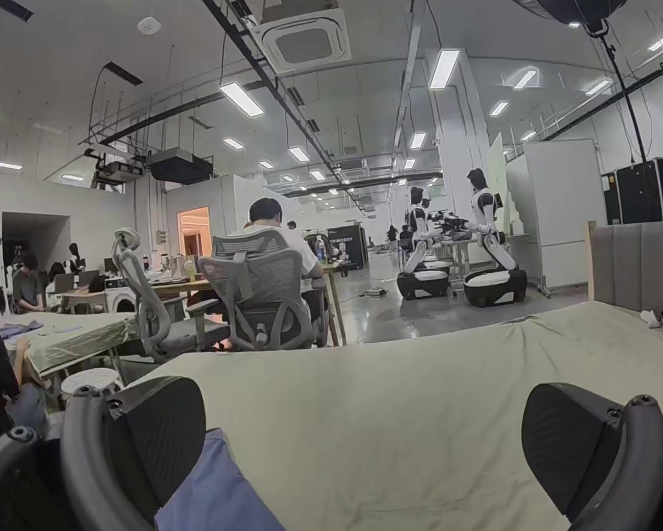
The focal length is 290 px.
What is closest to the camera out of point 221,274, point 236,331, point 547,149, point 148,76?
point 221,274

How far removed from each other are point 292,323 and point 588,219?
3381 millimetres

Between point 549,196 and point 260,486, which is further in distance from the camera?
point 549,196

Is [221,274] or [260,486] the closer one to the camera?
[260,486]

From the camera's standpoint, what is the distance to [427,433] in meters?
0.535

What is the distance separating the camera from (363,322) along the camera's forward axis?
3.224m

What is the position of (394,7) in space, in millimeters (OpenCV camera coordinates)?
(984, -4526, 3676)

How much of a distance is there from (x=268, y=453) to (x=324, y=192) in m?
7.994

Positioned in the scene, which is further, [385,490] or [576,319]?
[576,319]

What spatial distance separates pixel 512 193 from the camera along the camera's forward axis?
3361mm

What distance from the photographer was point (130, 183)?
6.583 meters

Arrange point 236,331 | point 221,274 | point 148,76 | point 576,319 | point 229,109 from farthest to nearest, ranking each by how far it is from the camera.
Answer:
point 229,109
point 148,76
point 236,331
point 221,274
point 576,319

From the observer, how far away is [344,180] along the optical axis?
27.030 ft

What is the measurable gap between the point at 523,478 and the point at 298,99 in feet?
26.657

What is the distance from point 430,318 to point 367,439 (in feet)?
8.393

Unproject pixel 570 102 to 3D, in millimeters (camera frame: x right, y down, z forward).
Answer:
(6848, -4691, 5572)

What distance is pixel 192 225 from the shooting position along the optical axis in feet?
24.445

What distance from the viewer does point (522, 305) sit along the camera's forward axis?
259.5 centimetres

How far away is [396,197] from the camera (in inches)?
299.61

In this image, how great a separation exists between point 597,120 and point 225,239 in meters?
8.987

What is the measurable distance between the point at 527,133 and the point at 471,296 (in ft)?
22.517

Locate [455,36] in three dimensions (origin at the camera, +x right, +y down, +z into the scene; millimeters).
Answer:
(2482, -4803, 4446)

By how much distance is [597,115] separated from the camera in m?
4.728
